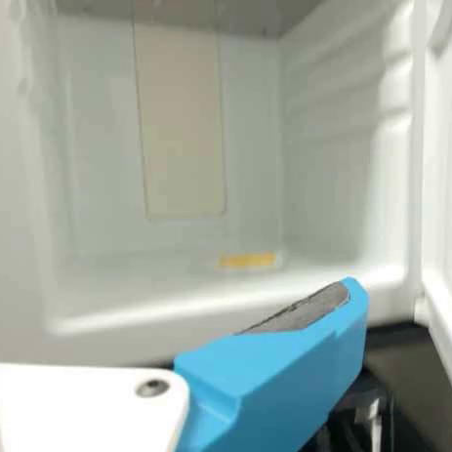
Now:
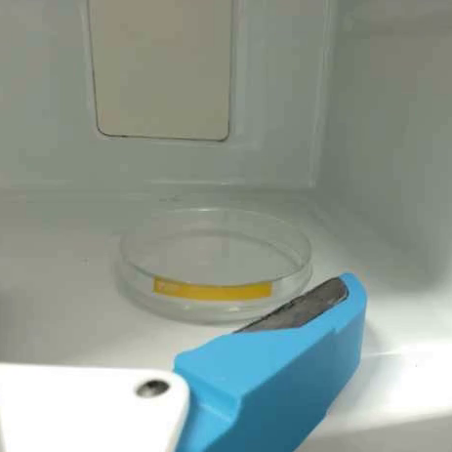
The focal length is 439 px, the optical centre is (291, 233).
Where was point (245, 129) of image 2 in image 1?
[235, 204]
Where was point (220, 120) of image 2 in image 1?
[219, 201]
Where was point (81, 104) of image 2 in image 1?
[136, 201]
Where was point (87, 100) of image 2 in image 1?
[139, 198]
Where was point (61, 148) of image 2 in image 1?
[124, 229]
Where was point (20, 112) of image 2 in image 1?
[99, 210]
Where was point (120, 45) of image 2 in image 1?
[158, 164]
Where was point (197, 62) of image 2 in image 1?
[203, 169]
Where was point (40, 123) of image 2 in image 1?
[111, 215]
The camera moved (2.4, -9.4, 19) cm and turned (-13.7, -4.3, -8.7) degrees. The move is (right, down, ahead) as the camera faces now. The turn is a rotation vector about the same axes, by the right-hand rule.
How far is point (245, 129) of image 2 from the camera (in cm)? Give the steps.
Match in image 1: (235, 204)
Lens distortion: small
Without the rotation = (235, 204) rotated by (13.7, 4.3, 8.7) degrees = (280, 90)
Parallax in y = 90 - 129 = -39 px
Pixels from centre = 90 - 233 = -143 px
Depth = (focal length × move down - pixels from centre × move ahead) / parallax = (439 × (-9.4) - (-143) × 19) / (-39) = (-4126.6 - (-2717)) / (-39) = -1409.6 / (-39) = 36.1 cm
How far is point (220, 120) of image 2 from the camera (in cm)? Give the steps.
Match in image 1: (219, 201)
Lens distortion: small
Without the rotation = (219, 201) rotated by (13.7, 4.3, 8.7) degrees = (264, 84)
Parallax in x = 264 - 220 = 44 px
Pixels from centre = 264 - 291 = -27 px
Depth = (focal length × move right - pixels from centre × move ahead) / parallax = (439 × 2.4 - (-27) × 19) / 44 = (1053.6 - (-513)) / 44 = 1566.6 / 44 = 35.6 cm
